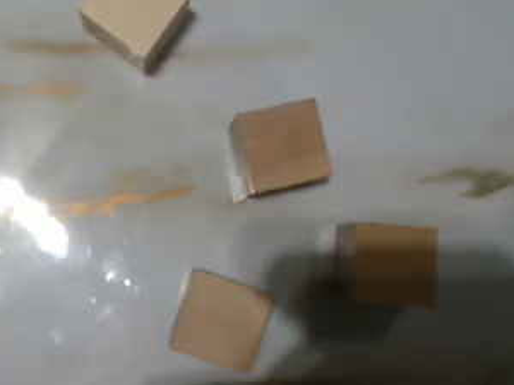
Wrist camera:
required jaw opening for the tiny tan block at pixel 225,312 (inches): 1.2
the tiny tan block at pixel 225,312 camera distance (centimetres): 28.1
